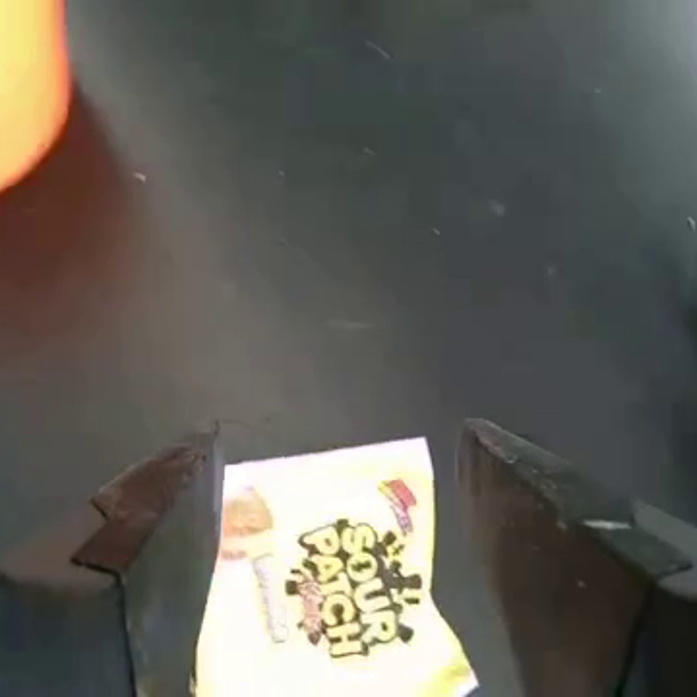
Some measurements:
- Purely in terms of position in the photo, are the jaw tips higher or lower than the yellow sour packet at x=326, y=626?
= higher
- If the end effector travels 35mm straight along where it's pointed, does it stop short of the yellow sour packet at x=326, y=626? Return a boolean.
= true
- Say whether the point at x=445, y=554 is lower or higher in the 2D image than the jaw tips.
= lower
